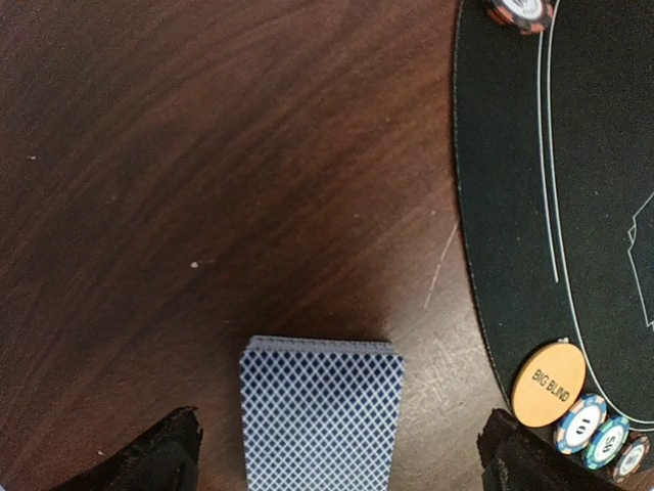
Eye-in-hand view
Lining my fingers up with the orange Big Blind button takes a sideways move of 0.108m right.
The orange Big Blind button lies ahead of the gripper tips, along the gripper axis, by 0.044m.
